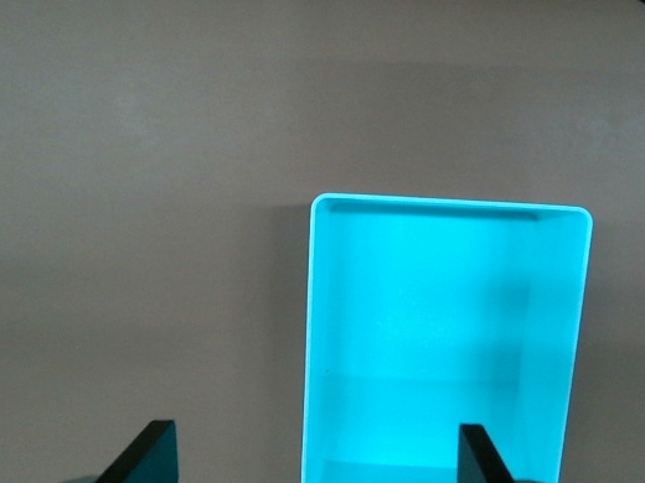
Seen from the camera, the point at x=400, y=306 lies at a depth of 513 millimeters.
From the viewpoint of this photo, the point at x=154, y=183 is 518 millimeters away.
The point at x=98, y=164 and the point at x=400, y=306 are 352 millimeters apart.
